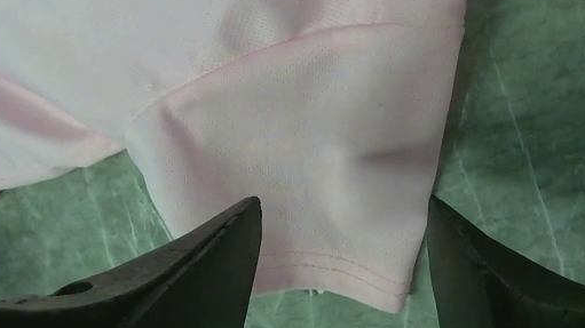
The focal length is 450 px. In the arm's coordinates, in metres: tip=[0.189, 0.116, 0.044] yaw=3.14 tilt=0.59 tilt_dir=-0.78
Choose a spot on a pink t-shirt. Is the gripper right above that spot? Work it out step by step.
Pink t-shirt: pixel (251, 36)
Where the gripper would land: (375, 174)
Error right in the image: about -0.045 m
Error up in the image: about 0.050 m
Image right, in the arm's axes = (cos(yaw), sin(yaw)) = (cos(3.14), sin(3.14)) = (-1.000, 0.002)
Image up, in the arm's axes = (-sin(yaw), cos(yaw)) = (-0.002, -1.000)
Move = error right * image right + error up * image up = -0.045 * (-1.000, 0.002) + 0.050 * (-0.002, -1.000) = (0.045, -0.050) m
Goal = tip + move = (0.189, 0.116) + (0.045, -0.050) = (0.234, 0.066) m
Distance to move = sqrt(0.045^2 + (-0.050)^2) = 0.067 m
Lined up (within 0.02 m)? 0.067 >= 0.02, so no
